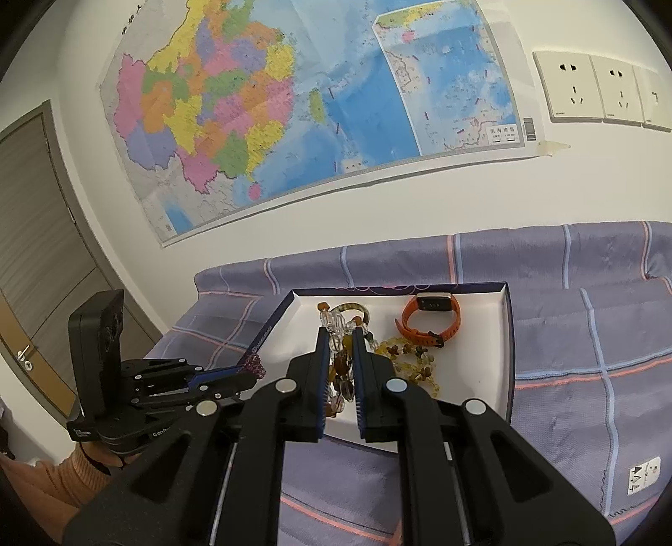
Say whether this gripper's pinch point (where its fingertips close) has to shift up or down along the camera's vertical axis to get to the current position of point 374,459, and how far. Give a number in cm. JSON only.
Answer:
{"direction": "down", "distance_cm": 12.4}

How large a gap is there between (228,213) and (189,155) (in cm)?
15.3

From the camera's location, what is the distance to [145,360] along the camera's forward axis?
0.19 metres

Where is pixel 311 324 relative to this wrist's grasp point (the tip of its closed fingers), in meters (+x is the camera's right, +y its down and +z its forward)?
(-0.040, 0.038, 0.221)

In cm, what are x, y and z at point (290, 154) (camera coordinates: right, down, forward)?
(-7.1, -17.1, 34.9)

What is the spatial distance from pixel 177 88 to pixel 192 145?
13.0 cm

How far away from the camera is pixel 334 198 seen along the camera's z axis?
371mm

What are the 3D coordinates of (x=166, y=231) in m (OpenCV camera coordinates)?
(-0.512, -0.116, 0.635)

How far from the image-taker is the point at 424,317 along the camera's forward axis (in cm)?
28.2

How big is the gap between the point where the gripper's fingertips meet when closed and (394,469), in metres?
0.14

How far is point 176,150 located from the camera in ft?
1.39

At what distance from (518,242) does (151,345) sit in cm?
173.2

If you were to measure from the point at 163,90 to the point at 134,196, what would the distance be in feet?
1.41

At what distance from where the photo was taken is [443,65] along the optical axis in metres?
0.20

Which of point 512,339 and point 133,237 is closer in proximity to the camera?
point 512,339

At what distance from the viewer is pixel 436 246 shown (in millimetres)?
331

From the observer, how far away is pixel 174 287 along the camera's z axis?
85.8 centimetres

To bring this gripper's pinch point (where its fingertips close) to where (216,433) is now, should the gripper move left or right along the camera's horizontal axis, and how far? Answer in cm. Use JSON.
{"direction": "left", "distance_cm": 3.4}

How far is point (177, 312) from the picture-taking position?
40.34 inches

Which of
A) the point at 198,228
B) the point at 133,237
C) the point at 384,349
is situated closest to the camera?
the point at 384,349

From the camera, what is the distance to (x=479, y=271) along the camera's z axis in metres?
0.31

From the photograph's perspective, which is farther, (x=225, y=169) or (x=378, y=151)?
(x=225, y=169)

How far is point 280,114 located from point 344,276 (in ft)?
0.89

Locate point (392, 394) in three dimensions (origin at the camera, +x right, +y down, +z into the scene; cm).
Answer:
(1.6, 3.7, 6.9)

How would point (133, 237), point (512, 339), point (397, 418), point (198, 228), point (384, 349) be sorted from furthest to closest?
1. point (133, 237)
2. point (198, 228)
3. point (384, 349)
4. point (512, 339)
5. point (397, 418)

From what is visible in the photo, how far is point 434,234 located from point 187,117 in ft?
1.58

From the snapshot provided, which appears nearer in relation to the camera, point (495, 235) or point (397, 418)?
point (397, 418)
